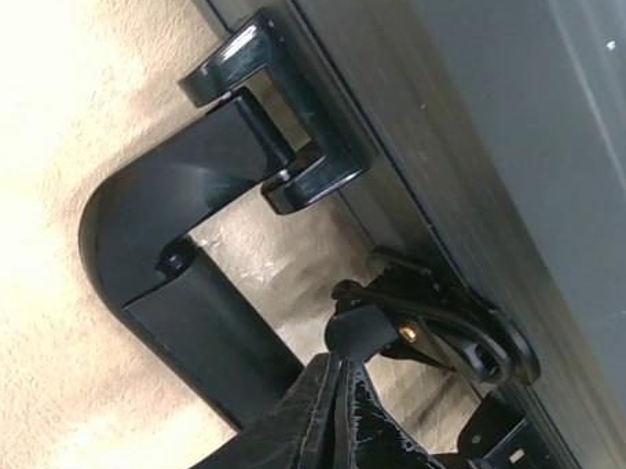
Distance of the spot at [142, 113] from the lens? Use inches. 5.9 in
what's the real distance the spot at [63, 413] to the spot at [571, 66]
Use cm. 14.2 cm
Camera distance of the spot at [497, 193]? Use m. 0.087 m
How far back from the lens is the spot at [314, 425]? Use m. 0.095 m
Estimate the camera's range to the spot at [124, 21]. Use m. 0.146 m
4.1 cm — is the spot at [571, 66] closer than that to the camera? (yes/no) No
